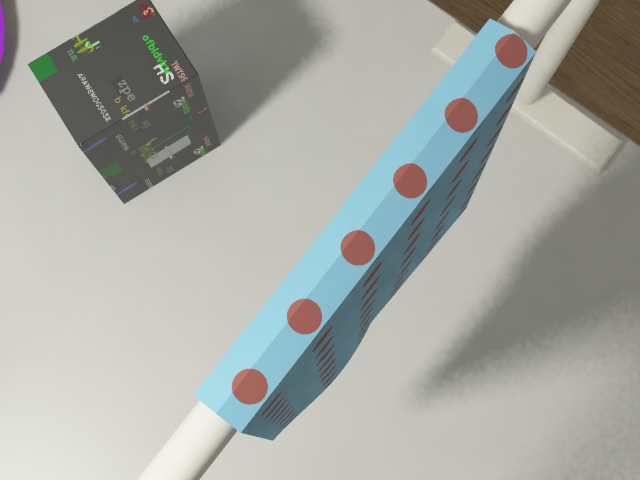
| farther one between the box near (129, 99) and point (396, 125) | point (396, 125) |
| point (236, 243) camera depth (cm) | 86 |
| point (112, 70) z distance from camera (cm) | 71 |
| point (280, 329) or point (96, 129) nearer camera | point (280, 329) |
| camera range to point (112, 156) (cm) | 75 |
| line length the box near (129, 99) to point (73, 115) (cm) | 4 |
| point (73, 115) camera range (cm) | 70 |
